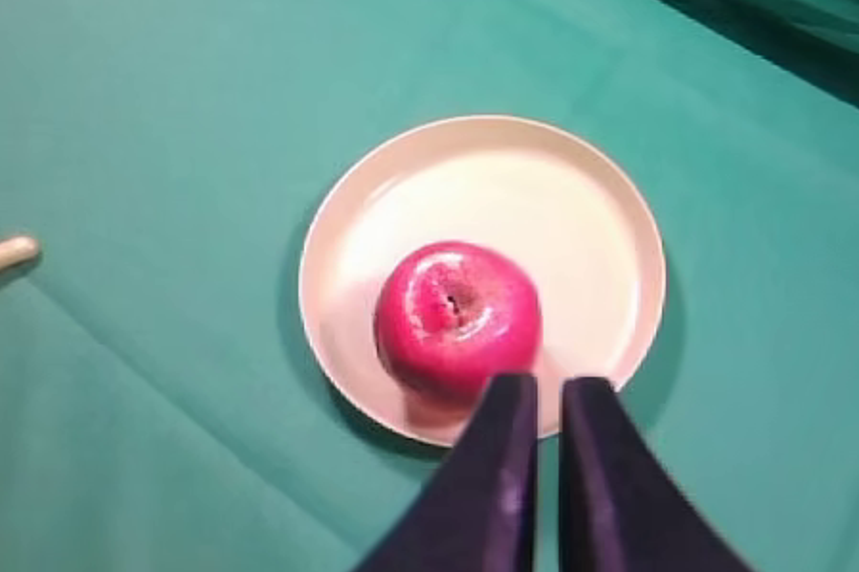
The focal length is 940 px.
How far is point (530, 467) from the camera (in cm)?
10.0
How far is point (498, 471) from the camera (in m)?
0.09
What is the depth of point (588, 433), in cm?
9.9
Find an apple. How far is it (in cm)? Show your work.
Position in the image: (456, 316)
Edge pixels: (384, 368), (527, 274)
Size in the image = √((527 - 384)² + (368 - 274)²) = 171 px
True size ≈ 7.5 cm
Distance = focal length × true size / size in the image = 940 × 7.5 / 171 = 41.2 cm
